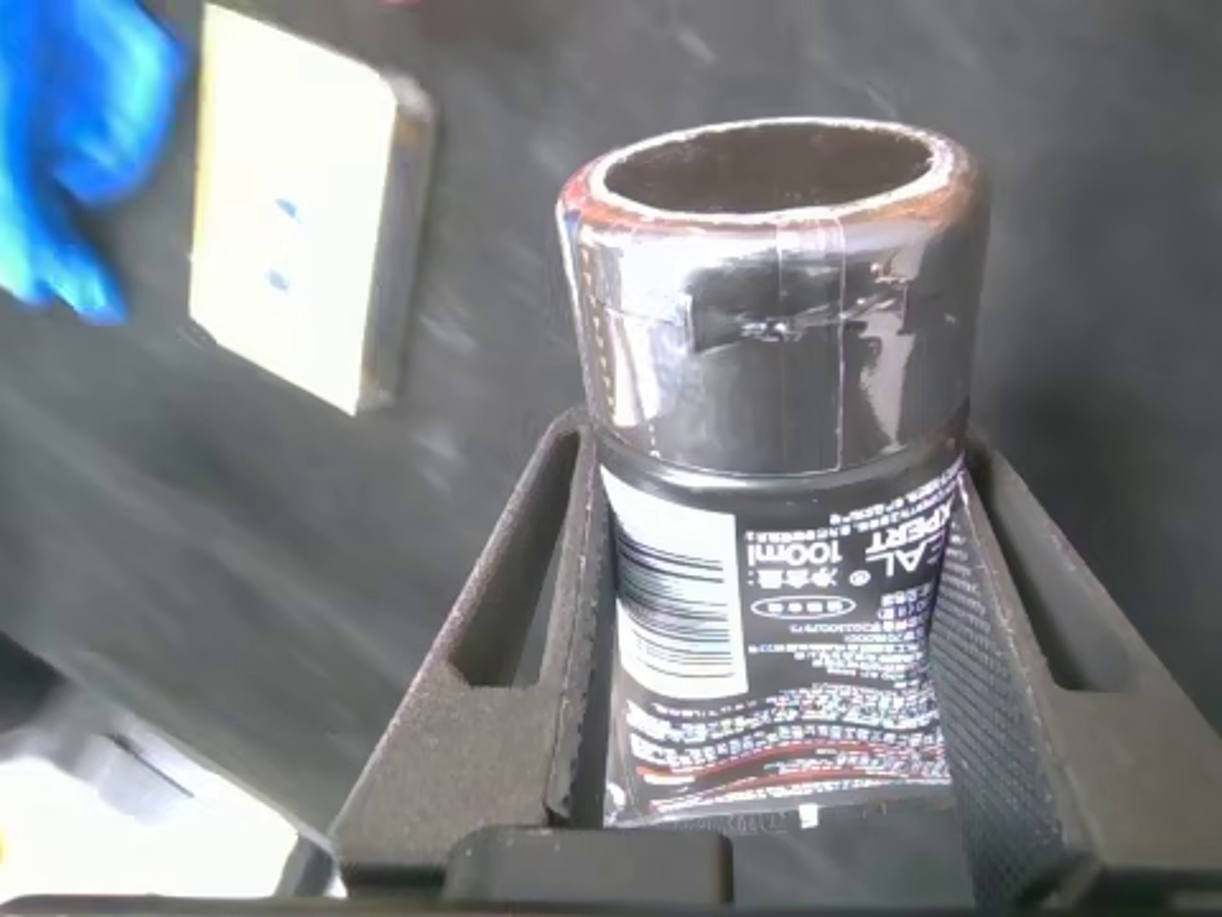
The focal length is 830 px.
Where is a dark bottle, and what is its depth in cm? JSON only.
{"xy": [775, 238], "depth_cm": 8.1}
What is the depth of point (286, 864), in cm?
43.0
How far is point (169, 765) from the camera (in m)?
0.462
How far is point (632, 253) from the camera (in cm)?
8.4
